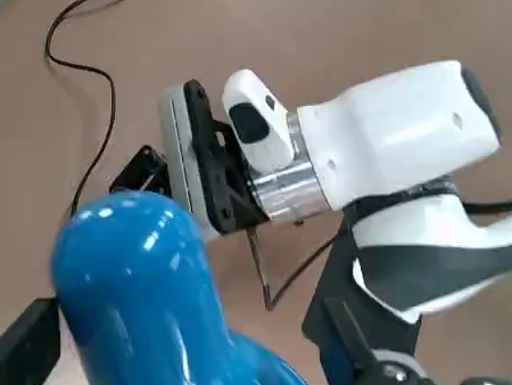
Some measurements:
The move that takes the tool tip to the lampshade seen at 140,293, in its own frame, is 13 mm left, 18 mm up and 31 mm back.
